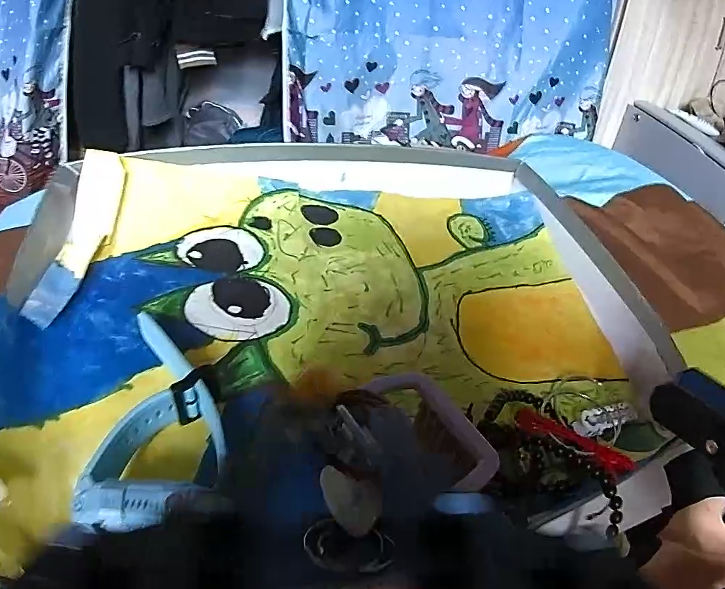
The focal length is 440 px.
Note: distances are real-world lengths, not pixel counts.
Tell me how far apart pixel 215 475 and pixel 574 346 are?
0.216 m

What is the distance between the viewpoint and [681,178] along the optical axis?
0.694 m

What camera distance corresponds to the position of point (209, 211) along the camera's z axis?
262 millimetres

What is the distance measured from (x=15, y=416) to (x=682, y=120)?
45.77 inches

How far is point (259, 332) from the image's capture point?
8.33 inches

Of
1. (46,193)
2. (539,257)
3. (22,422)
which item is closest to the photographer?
(22,422)

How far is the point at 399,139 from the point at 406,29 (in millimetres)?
219

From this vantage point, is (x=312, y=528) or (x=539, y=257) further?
(x=539, y=257)

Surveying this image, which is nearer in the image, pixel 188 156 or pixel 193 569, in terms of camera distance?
pixel 193 569

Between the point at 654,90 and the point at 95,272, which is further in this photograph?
the point at 654,90

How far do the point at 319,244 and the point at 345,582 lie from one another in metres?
0.192

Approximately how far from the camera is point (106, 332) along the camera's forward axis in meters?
0.189

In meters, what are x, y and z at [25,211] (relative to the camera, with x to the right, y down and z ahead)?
(-0.273, -0.071, 0.279)

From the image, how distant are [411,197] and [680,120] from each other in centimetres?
87.0

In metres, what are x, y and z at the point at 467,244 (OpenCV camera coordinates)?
(0.072, -0.034, 0.297)

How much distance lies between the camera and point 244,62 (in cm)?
93.8

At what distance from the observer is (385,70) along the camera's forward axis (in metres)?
0.733

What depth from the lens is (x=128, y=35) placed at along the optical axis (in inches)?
23.90

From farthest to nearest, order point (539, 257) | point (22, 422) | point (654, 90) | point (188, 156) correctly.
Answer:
point (654, 90)
point (539, 257)
point (188, 156)
point (22, 422)

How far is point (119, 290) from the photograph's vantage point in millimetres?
209

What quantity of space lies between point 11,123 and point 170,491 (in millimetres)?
879

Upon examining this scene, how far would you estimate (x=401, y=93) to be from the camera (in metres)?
0.768

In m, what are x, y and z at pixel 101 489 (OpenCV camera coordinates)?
(-0.079, 0.060, 0.109)
